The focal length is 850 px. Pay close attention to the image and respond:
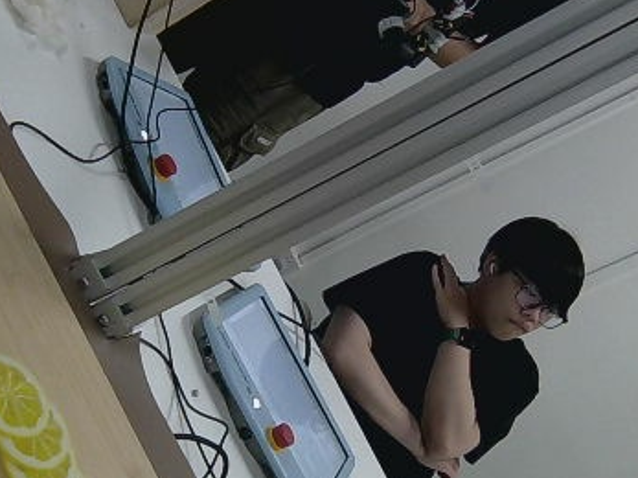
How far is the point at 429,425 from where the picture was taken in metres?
1.62

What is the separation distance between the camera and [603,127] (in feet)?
7.78

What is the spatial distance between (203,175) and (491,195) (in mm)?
1447

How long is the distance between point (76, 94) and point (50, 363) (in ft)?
1.80

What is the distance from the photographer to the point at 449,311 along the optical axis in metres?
1.71

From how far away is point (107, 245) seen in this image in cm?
94.5

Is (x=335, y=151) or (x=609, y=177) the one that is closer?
(x=335, y=151)

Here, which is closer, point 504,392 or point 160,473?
point 160,473

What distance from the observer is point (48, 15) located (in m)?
1.02

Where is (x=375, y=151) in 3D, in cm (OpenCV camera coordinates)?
(3.9, -6.0, 58.6)

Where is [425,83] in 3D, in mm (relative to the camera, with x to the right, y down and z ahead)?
(71, -104, 573)

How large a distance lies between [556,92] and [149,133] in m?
0.66

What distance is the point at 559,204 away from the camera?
2.44 meters

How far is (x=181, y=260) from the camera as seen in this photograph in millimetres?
632

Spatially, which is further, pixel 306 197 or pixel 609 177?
pixel 609 177

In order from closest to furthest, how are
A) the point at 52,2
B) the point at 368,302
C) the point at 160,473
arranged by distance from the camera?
the point at 160,473 → the point at 52,2 → the point at 368,302

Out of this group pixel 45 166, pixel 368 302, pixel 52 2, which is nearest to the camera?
pixel 45 166

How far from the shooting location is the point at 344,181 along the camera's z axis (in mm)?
593

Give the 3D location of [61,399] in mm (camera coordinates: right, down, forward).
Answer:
(-169, 106, 558)

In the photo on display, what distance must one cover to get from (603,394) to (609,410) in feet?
0.18

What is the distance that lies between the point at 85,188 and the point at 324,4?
0.74m

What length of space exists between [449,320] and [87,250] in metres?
0.96

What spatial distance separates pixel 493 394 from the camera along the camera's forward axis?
1721 millimetres
